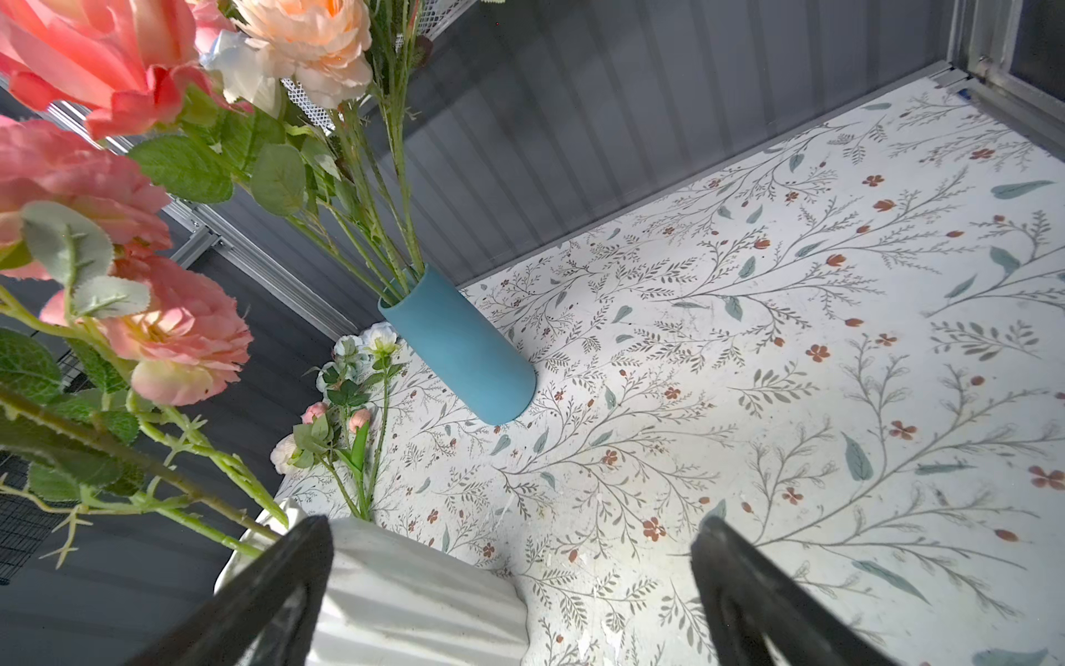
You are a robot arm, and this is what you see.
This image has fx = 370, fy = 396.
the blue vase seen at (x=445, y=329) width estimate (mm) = 83
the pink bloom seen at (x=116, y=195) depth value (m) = 0.155
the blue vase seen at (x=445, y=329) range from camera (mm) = 402
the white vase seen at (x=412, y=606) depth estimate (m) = 0.248
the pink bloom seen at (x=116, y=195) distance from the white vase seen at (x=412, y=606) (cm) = 26.4
